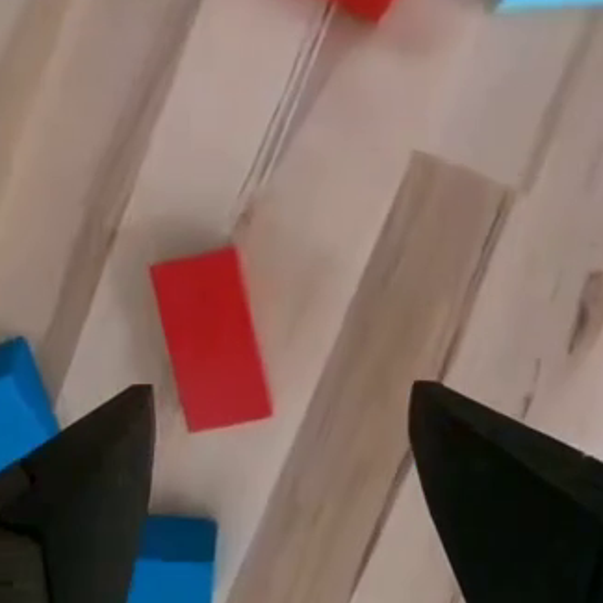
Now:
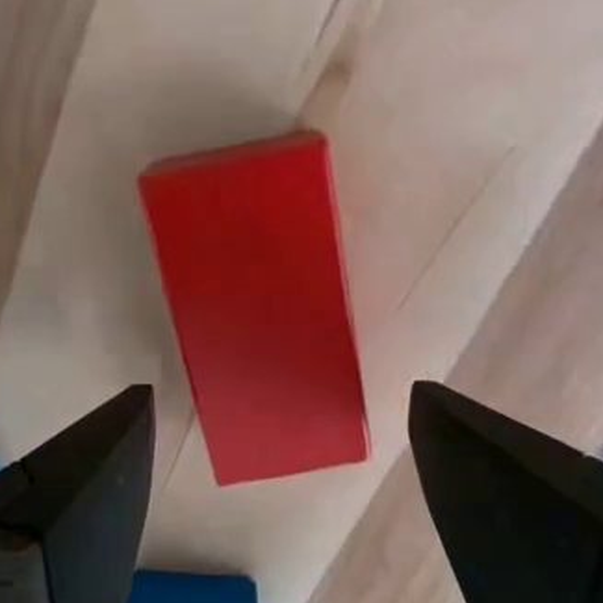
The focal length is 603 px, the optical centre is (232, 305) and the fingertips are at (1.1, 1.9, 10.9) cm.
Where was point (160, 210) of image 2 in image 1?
[160, 285]
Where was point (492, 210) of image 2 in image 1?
[327, 290]
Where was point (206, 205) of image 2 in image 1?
[183, 282]
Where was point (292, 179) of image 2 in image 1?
[224, 268]
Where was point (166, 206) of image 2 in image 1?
[162, 282]
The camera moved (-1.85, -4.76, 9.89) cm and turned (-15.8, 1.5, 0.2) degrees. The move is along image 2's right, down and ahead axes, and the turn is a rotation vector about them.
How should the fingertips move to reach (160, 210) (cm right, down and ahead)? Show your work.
In image 1: (160, 285)
Lens distortion: small
Without the rotation = (160, 285) rotated by (15.8, -1.5, -0.2) degrees = (140, 112)
Parallax in y = 112 - 210 = -98 px
Pixels from centre = 112 - 305 = -193 px
Depth = (focal length · move down - pixels from centre · move ahead) / parallax = (603 · (-4.76) - (-193) · 9.89) / (-98) = (-2870.28 - (-1908.77)) / (-98) = -961.51 / (-98) = 9.8 cm
Right of the camera = (x - centre x) · depth / focal length = (160 - 232) · 9.8 / 603 = -1.2 cm
Down from the camera = (y - centre y) · depth / focal length = (210 - 305) · 9.8 / 603 = -1.5 cm
Offset = (right, down, depth) - fingertips = (-1.2, -1.5, 9.8) - (1.1, 1.9, 10.9) = (-2.3, -3.4, -1.1) cm
Would the fingertips close on that exact spot? no
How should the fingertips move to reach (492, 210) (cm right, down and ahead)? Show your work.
In image 1: (327, 290)
Lens distortion: small
Without the rotation = (327, 290) rotated by (15.8, -1.5, -0.2) degrees = (314, 118)
Parallax in x = 314 - 492 = -178 px
Pixels from centre = 314 - 232 = 82 px
Depth = (focal length · move right - pixels from centre · move ahead) / parallax = (603 · (-1.85) - 82 · 9.89) / (-178) = (-1115.55 - 810.98) / (-178) = -1926.53 / (-178) = 10.8 cm
Right of the camera = (x - centre x) · depth / focal length = (492 - 232) · 10.8 / 603 = 4.7 cm
Down from the camera = (y - centre y) · depth / focal length = (210 - 305) · 10.8 / 603 = -1.7 cm
Offset = (right, down, depth) - fingertips = (4.7, -1.7, 10.8) - (1.1, 1.9, 10.9) = (3.6, -3.6, -0.1) cm
Would the fingertips close on that exact spot? no
